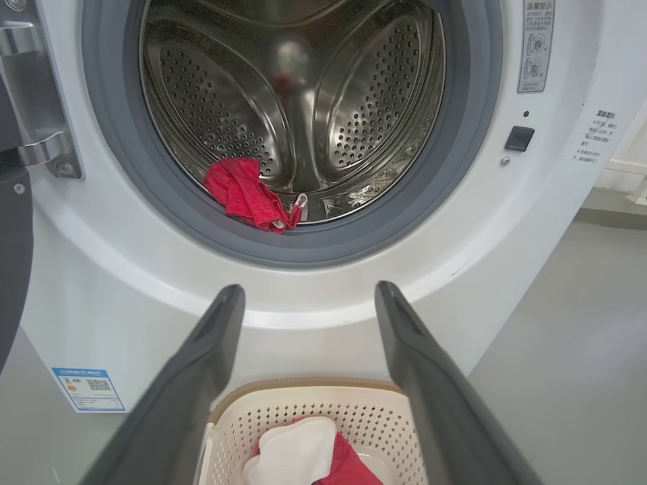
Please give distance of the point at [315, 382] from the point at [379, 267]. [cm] about 19 centimetres
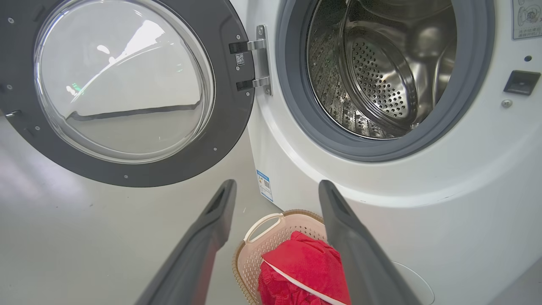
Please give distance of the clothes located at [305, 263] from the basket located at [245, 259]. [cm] about 13 centimetres
